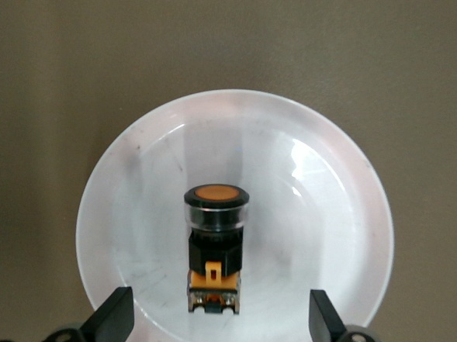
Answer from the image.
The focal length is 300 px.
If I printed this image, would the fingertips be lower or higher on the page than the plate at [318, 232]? Lower
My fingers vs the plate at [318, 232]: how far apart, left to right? Right: 5.8 cm
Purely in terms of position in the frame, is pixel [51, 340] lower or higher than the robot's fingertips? Lower
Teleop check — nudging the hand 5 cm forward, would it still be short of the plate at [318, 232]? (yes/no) No
